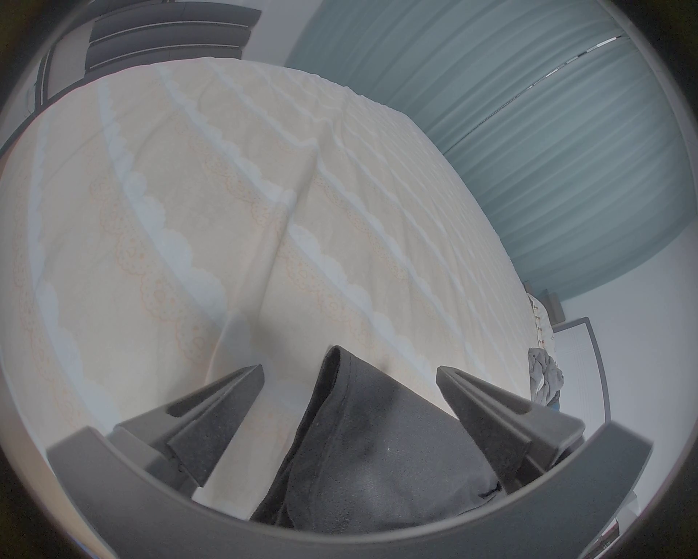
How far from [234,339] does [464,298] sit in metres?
0.286

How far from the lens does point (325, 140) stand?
0.639 ft

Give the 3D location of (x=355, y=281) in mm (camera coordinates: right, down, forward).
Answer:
(6, 2, 141)

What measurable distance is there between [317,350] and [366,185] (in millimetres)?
184

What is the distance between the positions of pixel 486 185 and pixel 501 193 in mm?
124

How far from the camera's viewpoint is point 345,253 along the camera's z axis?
0.146m

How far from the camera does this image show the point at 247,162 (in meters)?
0.122

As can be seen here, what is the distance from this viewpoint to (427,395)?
143 millimetres

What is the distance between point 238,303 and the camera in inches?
3.45

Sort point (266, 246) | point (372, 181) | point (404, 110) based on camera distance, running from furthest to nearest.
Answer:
point (404, 110) > point (372, 181) > point (266, 246)

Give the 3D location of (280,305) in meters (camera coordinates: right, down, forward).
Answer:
(-0.038, 0.015, 0.102)

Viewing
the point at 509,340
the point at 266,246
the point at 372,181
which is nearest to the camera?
the point at 266,246

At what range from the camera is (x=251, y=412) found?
73 mm

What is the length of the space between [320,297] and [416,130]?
3.245 feet

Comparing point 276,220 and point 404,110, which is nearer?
point 276,220

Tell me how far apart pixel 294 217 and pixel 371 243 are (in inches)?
2.86

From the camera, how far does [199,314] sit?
0.075 meters

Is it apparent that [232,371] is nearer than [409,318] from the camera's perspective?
Yes

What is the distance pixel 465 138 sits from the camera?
961 millimetres

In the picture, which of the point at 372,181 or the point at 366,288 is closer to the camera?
the point at 366,288

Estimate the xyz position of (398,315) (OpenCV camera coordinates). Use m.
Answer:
(0.043, 0.030, 0.156)

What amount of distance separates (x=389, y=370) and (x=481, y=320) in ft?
0.785

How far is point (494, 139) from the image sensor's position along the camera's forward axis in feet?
2.822
